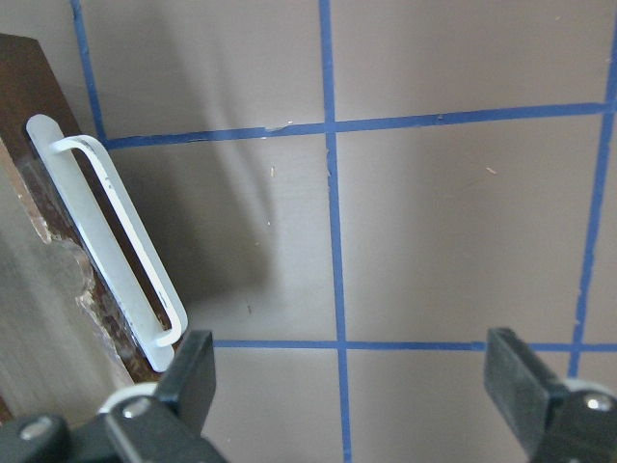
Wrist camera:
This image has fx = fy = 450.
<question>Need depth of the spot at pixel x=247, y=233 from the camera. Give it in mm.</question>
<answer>470mm</answer>
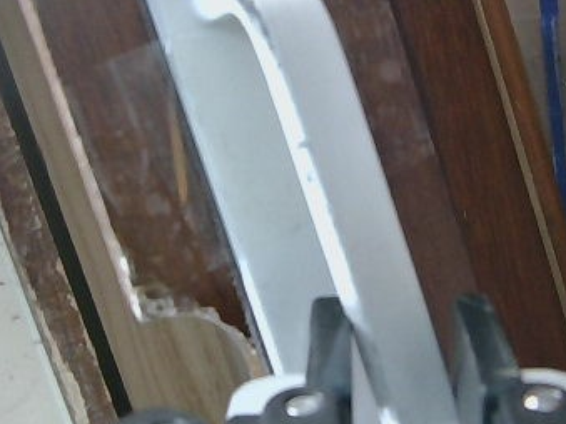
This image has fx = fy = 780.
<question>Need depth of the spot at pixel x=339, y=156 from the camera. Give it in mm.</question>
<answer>137mm</answer>
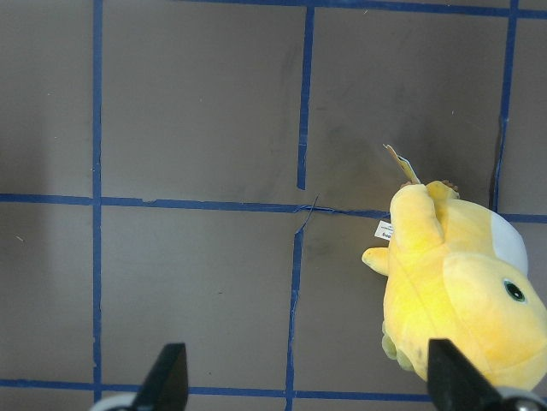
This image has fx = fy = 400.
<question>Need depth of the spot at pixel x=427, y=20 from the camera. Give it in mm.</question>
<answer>453mm</answer>
